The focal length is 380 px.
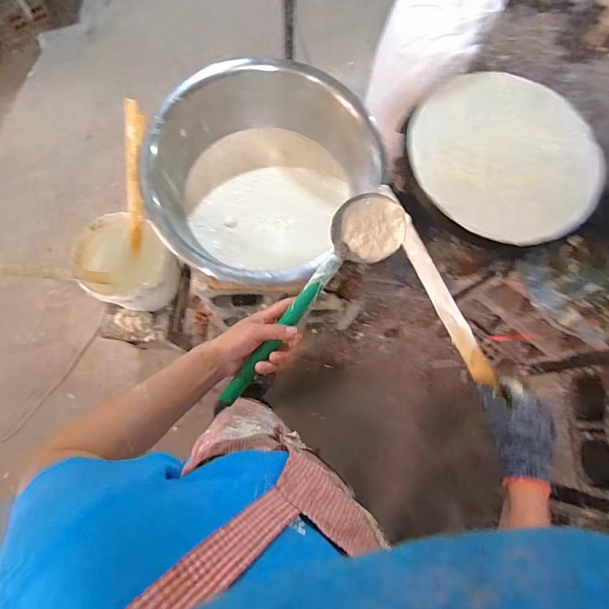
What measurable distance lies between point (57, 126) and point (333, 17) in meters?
1.411

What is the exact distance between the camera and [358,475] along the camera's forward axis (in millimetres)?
1401

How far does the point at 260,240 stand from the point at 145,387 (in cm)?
53.4

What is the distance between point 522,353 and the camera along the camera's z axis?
1.549 metres

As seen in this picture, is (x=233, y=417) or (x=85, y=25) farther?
(x=85, y=25)

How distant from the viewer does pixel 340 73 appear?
6.018ft

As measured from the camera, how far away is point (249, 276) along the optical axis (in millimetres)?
756

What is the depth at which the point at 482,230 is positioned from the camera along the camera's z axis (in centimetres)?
75.7

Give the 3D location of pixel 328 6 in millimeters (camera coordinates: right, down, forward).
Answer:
(116, -1442, 1841)

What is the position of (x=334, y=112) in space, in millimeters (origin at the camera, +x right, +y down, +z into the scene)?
(65, -414, 819)

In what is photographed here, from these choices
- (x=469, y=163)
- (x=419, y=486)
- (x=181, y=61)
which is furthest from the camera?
(x=181, y=61)

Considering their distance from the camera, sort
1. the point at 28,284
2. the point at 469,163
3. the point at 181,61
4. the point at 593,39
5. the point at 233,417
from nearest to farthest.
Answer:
the point at 233,417 → the point at 469,163 → the point at 593,39 → the point at 28,284 → the point at 181,61

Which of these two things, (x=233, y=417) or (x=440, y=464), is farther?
(x=440, y=464)

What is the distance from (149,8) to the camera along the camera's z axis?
1.960 meters

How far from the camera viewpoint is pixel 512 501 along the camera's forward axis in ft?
1.478

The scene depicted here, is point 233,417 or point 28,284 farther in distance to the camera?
point 28,284

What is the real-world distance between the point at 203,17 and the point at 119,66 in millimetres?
495

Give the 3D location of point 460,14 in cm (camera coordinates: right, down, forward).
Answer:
(49.6, -92.0, 120.7)

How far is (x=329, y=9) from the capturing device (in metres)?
1.850

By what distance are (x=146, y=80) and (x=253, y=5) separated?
0.643 meters

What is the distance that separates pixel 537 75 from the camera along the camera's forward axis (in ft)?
3.544

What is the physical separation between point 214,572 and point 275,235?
30.16 inches

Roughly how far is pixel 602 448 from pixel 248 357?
1298 mm
